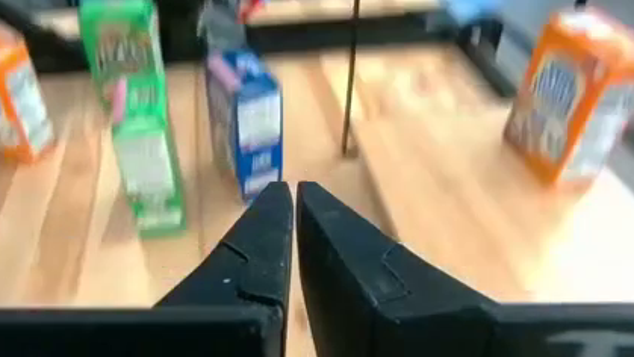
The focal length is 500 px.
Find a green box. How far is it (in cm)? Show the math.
Location: (118, 18)
Endpoints: (86, 54), (159, 43)
Apparent size = sqrt((159 - 86)**2 + (54 - 43)**2) = 74 px
Real size ~ 8.1 cm
Depth = focal length * real size / apparent size = 500 * 8.1 / 74 = 54.7 cm
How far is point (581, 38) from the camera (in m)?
0.351
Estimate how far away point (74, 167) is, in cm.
50.4
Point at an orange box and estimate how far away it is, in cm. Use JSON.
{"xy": [596, 65], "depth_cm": 33.6}
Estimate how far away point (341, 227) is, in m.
0.082
